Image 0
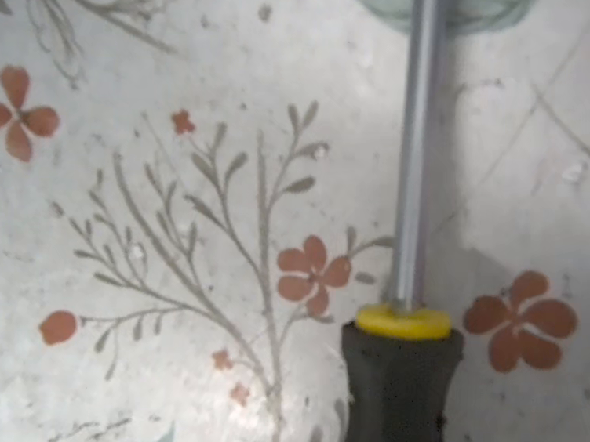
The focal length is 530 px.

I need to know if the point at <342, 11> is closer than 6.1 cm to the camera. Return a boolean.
False
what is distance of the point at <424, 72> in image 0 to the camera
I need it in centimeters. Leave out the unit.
8.0
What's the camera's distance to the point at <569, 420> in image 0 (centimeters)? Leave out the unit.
8.0
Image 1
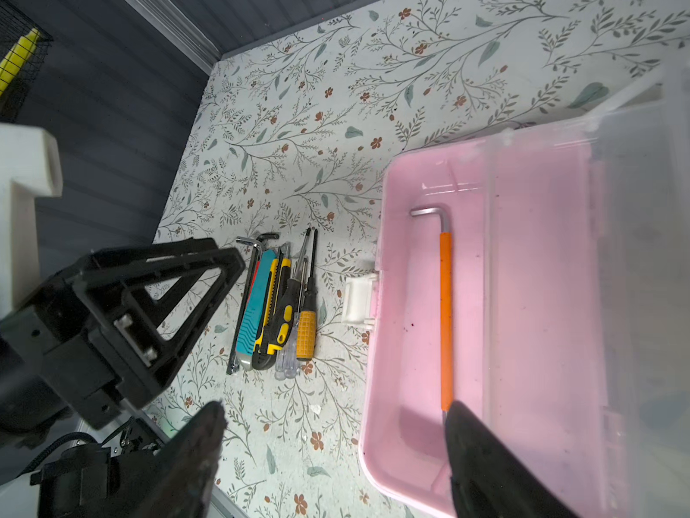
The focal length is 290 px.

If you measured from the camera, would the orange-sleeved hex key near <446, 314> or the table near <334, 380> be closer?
orange-sleeved hex key
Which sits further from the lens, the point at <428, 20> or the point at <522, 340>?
point at <428, 20>
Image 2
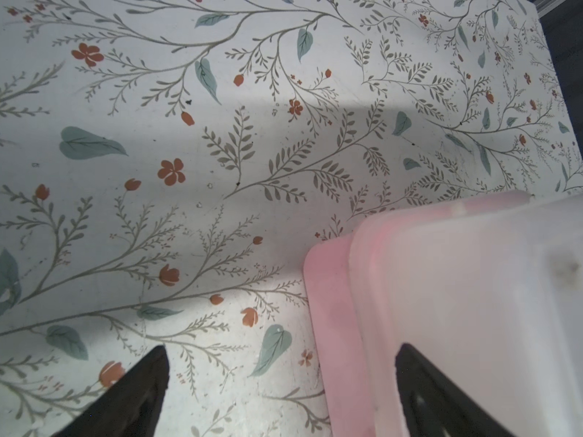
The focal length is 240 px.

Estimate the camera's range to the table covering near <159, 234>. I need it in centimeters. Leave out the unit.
14.5
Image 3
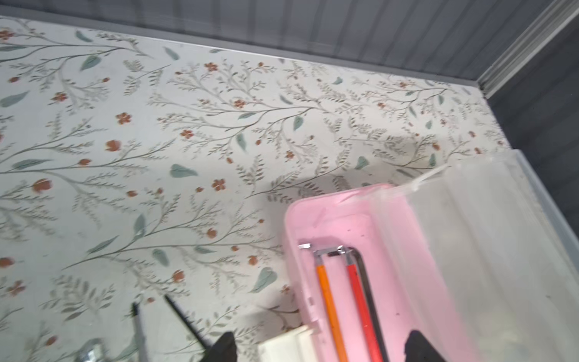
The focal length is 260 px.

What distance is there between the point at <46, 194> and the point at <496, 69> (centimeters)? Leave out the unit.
86.1
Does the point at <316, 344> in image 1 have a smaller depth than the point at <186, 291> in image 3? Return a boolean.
False
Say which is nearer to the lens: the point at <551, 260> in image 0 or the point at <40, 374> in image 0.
point at <551, 260> in image 0
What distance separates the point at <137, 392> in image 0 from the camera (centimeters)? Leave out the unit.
10.2
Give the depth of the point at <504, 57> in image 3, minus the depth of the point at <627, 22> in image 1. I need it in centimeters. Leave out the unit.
30.0
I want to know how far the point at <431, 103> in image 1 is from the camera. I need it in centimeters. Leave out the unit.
36.2
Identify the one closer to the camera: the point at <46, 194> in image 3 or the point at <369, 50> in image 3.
point at <46, 194> in image 3
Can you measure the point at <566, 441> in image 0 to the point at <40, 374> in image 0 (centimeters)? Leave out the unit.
9.8
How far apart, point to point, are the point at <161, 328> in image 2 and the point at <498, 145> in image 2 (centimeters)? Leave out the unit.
40.3
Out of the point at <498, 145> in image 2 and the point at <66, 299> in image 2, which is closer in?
point at <66, 299> in image 2
